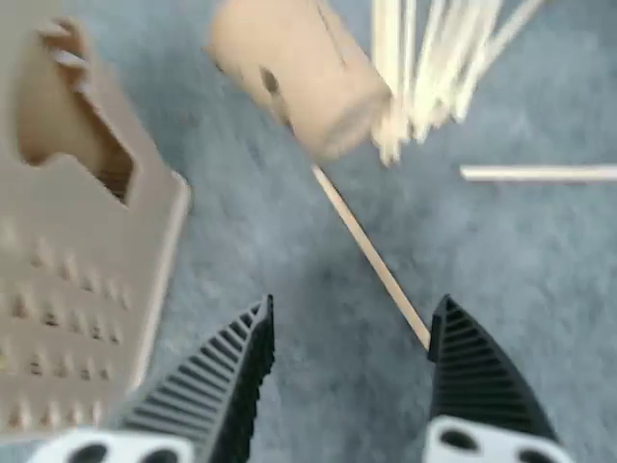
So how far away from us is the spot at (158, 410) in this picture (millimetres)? 83
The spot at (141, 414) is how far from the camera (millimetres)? 82
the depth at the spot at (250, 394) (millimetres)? 102
